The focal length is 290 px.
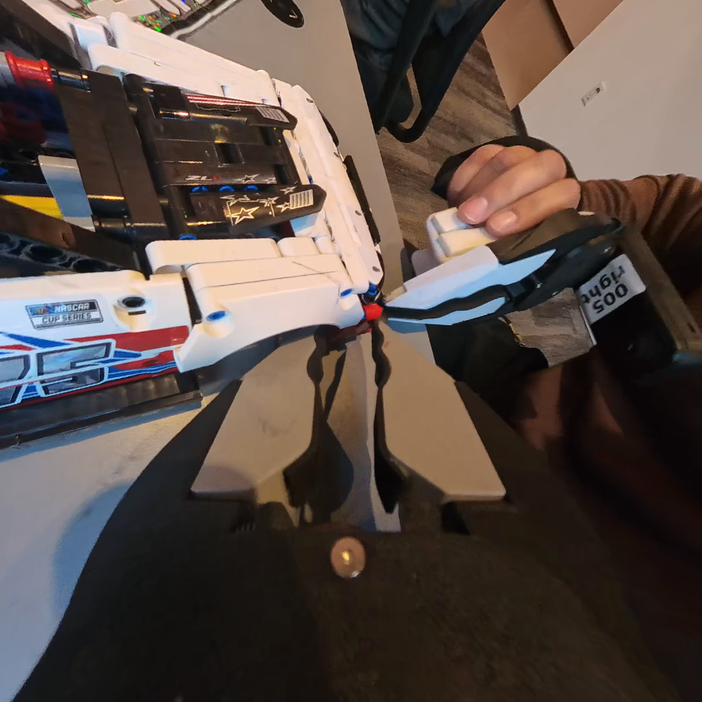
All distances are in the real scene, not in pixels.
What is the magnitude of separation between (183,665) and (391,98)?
881 mm

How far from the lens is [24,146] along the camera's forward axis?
0.262 ft

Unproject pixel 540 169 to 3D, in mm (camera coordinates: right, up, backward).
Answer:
(106, 101, -164)

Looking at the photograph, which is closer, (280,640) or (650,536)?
(280,640)

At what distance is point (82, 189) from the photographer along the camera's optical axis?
0.255 ft

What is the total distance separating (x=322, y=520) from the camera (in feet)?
0.43

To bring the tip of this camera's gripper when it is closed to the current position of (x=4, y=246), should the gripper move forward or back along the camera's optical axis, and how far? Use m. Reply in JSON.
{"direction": "back", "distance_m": 0.093}

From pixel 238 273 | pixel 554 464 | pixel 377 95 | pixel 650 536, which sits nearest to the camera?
pixel 238 273

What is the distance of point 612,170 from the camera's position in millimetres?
1852

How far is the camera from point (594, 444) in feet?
0.79

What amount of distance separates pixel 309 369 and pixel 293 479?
3.9cm

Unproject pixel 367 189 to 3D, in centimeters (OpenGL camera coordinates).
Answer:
(1.2, 11.6, -21.2)

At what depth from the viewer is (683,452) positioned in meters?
0.20

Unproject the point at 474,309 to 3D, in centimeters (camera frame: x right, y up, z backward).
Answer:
(8.1, 2.7, -19.5)

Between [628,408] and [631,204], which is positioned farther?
[631,204]

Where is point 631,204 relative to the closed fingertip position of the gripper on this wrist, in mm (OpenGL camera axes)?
(259, 120, -120)

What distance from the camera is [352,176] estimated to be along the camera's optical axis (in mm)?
141

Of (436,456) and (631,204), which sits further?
(631,204)

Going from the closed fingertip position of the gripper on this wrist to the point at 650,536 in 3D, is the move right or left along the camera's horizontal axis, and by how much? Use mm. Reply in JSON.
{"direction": "right", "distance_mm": 213}

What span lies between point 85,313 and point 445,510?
0.305 feet

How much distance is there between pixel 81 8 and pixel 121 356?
18.4cm

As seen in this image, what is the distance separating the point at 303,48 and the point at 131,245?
24.6 cm

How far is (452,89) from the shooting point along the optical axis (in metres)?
1.95

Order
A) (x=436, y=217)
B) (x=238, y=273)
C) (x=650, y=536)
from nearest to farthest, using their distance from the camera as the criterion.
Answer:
1. (x=238, y=273)
2. (x=436, y=217)
3. (x=650, y=536)

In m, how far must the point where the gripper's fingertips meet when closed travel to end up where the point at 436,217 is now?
0.09

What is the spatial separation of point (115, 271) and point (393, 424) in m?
0.08

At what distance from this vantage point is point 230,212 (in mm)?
91
